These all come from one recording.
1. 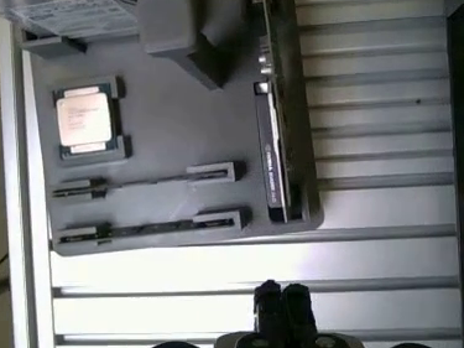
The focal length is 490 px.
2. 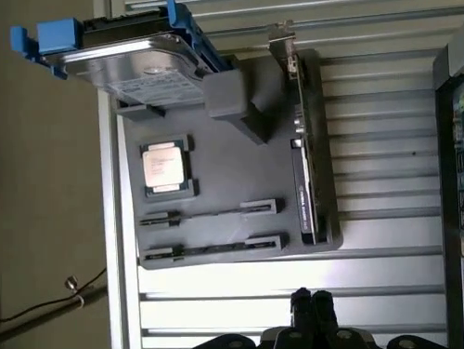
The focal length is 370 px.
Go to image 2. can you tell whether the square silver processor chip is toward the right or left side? left
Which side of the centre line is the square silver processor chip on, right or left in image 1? left
